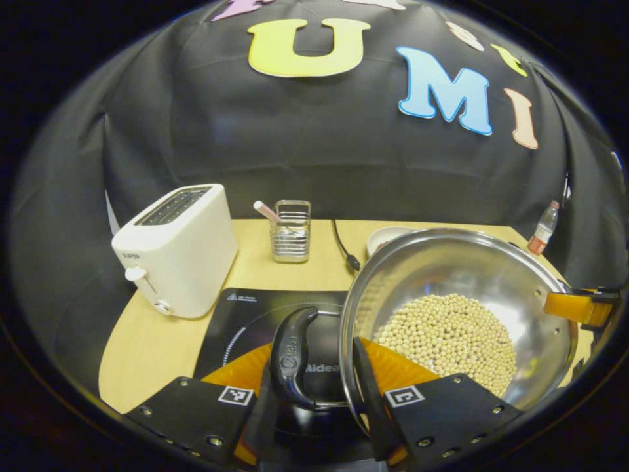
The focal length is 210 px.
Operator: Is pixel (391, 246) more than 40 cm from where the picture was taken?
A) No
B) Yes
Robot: A
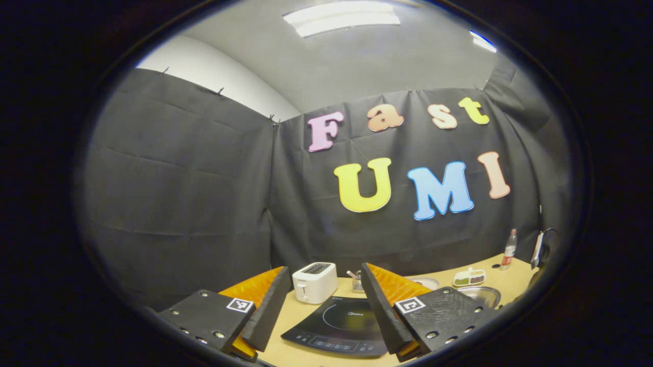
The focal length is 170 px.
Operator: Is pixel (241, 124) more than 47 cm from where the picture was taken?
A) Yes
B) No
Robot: A
